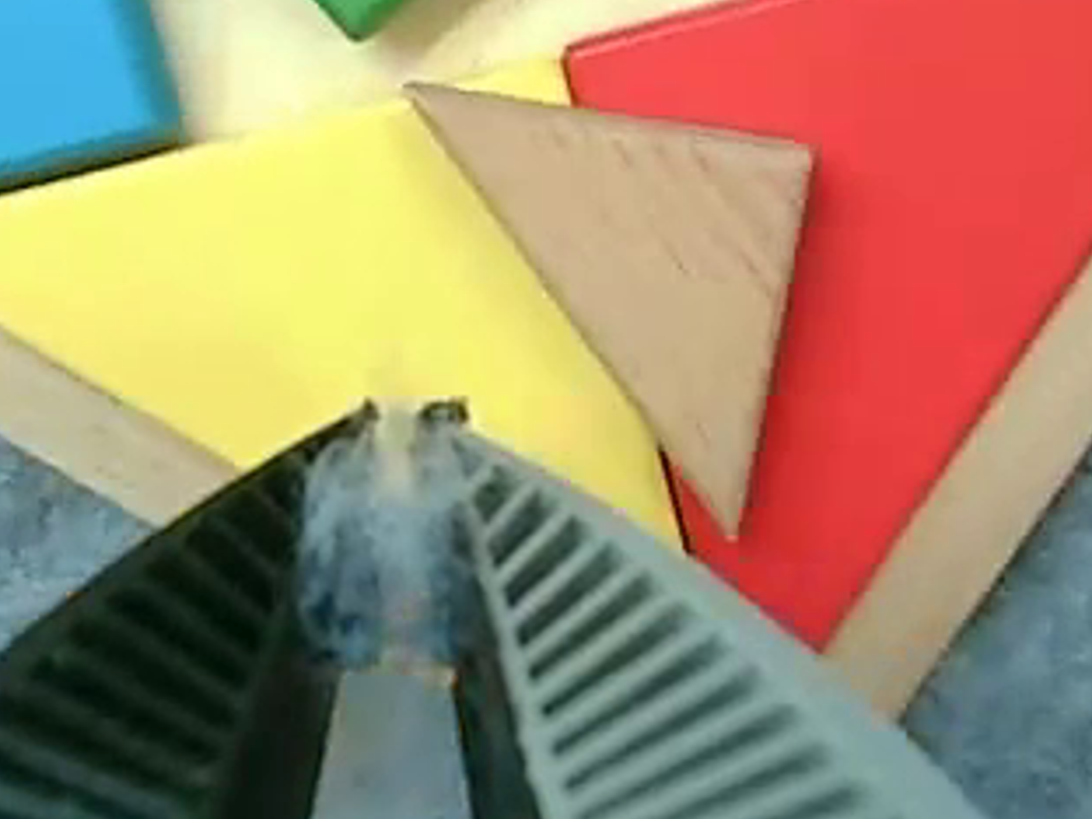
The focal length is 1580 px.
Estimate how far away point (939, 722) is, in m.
0.15
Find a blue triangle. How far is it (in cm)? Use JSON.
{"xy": [33, 71], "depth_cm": 14.7}
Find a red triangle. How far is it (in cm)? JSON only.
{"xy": [985, 89], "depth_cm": 13.6}
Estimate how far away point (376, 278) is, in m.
0.15
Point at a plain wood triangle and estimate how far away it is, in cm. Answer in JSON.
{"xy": [656, 229], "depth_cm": 14.1}
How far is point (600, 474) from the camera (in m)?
0.15
